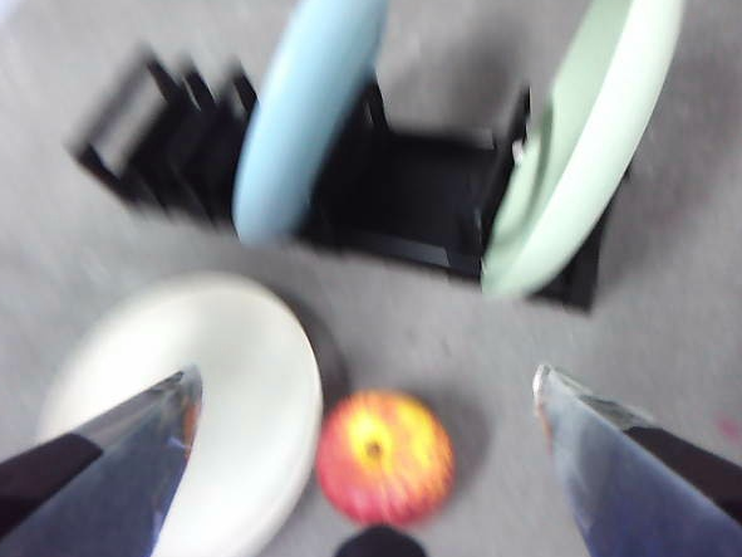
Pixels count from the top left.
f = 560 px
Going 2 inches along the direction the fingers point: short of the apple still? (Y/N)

Y

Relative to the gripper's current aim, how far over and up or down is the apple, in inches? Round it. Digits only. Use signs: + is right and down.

0, 5

